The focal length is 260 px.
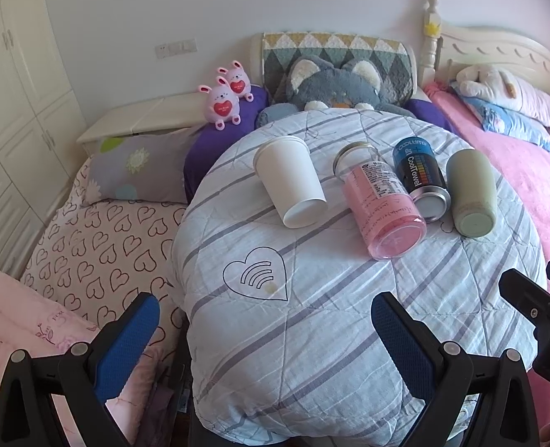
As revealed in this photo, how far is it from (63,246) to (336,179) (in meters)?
1.166

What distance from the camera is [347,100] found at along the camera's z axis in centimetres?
86.9

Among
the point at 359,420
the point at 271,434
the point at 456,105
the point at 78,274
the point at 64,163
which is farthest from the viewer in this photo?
the point at 64,163

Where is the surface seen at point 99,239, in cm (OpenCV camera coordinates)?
(-71.7, 6.9, 86.8)

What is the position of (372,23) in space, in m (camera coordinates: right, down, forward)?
(0.484, -0.958, 0.888)

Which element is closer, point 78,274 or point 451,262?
point 451,262

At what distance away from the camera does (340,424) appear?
0.162 m

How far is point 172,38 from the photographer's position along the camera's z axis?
1.050 meters

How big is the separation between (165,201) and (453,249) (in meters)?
0.979

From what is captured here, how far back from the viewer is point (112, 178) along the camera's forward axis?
967 mm

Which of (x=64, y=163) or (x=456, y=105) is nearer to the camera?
(x=456, y=105)

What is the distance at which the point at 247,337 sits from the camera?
21.7cm

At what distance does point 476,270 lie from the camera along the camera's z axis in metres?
0.233

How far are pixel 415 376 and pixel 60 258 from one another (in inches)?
48.73

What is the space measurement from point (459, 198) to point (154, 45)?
1.570 metres

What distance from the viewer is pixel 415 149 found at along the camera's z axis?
297 mm

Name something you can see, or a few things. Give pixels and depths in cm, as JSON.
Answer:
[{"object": "striped quilt", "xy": [311, 321], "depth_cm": 22.2}]

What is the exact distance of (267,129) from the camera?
0.451 metres
